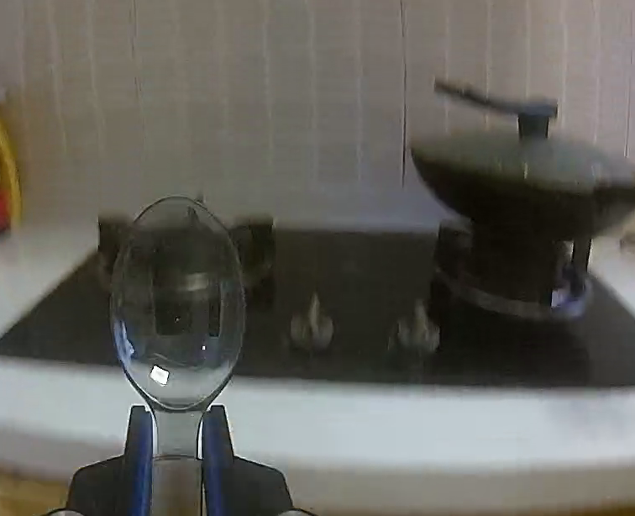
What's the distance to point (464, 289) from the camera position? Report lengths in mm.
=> 593 mm
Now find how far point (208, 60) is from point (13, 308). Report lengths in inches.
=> 20.1 in
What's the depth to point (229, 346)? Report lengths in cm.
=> 13.4 cm
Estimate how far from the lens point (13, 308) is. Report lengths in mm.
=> 522 mm
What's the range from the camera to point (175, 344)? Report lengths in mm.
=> 133 mm
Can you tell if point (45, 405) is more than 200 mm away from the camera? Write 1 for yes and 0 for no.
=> 1
